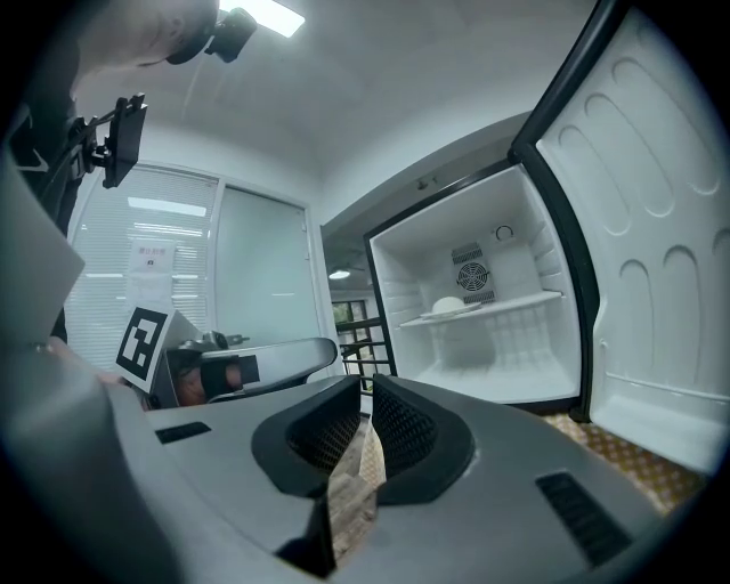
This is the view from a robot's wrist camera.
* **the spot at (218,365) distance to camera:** 9.1 cm.
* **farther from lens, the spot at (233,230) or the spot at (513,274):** The spot at (233,230).
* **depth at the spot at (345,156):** 176.7 cm.
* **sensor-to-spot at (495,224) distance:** 39.2 cm.
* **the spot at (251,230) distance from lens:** 128.7 cm.
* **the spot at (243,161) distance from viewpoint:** 127.8 cm.
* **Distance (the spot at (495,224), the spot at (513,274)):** 14.6 cm.
